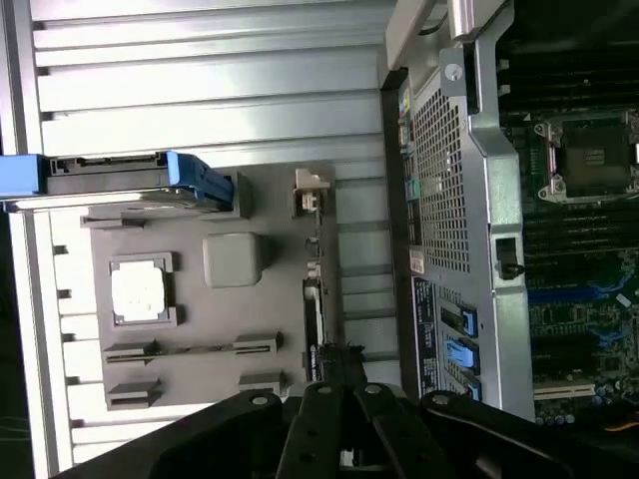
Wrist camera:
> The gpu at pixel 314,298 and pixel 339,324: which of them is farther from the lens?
Pixel 339,324 is more distant.
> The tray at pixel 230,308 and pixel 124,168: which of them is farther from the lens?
The tray at pixel 230,308 is more distant.
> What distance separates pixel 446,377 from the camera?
Looks like 319 mm.
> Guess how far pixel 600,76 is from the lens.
Looks like 331 mm.
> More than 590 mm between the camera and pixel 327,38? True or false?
false
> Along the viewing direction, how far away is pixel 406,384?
Approximately 342 mm.
